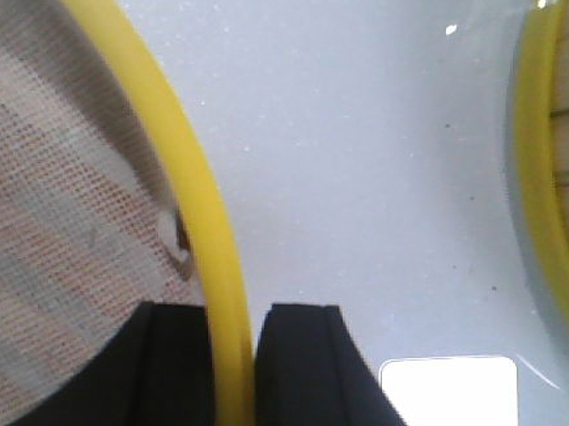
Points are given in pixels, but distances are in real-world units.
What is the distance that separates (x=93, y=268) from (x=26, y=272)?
1.4cm

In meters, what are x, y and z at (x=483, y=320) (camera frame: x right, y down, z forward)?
(0.054, 0.029, 0.180)

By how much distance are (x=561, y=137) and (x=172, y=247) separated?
0.098 metres

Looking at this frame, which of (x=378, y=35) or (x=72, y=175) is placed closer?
(x=72, y=175)

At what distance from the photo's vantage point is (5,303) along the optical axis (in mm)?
131

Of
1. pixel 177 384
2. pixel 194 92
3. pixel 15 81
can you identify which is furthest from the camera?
pixel 194 92

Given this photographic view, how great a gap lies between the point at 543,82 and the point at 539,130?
12 millimetres

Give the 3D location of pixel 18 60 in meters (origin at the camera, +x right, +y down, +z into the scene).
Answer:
(-0.054, -0.031, 0.127)

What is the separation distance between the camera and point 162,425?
81 mm

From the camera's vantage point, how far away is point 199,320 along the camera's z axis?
10.8 cm

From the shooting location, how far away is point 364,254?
17.5 centimetres

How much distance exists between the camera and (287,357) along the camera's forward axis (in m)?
0.098

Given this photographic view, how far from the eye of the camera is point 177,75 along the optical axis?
165 millimetres

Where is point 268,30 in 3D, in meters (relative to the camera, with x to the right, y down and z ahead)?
(-0.004, -0.048, 0.170)

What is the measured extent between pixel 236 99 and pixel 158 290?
59mm

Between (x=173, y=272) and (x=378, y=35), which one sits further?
(x=378, y=35)

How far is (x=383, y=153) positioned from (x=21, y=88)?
0.308 ft

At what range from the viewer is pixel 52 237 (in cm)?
13.2

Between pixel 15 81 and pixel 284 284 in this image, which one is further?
pixel 284 284

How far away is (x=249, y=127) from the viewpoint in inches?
6.66

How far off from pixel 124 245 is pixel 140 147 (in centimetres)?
2.1

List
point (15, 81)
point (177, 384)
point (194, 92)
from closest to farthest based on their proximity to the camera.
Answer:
1. point (177, 384)
2. point (15, 81)
3. point (194, 92)

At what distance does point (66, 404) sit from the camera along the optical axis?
7.9cm
